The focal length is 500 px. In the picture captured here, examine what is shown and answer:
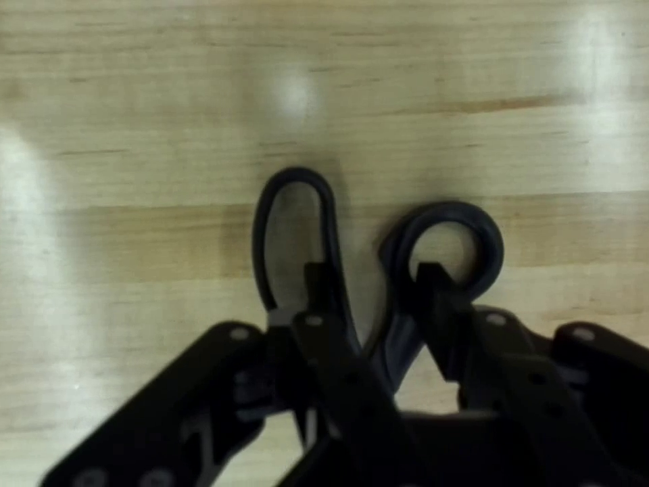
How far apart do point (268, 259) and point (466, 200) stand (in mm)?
74

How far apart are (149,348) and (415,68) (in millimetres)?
136

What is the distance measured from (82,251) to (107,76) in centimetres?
6.1

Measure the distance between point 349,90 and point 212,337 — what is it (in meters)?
0.101

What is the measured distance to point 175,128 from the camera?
0.166 metres

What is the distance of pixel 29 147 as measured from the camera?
0.161 m

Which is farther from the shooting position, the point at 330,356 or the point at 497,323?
the point at 497,323

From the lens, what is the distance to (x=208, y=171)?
0.169 metres

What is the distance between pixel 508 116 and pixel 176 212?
12.1cm

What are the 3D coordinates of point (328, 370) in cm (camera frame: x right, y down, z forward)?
(0.1, 2.5, 9.8)

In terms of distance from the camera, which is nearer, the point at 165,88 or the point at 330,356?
the point at 330,356

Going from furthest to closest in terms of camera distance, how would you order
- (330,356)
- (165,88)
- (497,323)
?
(165,88) → (497,323) → (330,356)

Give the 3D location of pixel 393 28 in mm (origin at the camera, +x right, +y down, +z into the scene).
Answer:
(23, -73, 171)

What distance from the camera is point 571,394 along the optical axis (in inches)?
3.78

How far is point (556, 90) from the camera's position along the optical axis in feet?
0.593

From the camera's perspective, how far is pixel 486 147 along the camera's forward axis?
0.590 ft

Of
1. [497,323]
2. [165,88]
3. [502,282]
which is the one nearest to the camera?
[497,323]

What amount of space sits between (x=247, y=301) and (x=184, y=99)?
0.240ft

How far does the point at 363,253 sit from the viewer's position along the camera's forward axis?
178 mm

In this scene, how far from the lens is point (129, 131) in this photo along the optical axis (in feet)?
0.540

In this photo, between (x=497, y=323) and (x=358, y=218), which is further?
(x=358, y=218)

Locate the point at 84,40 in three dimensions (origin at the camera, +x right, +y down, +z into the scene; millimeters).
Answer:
(-80, -68, 160)

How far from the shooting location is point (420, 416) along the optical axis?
0.319ft
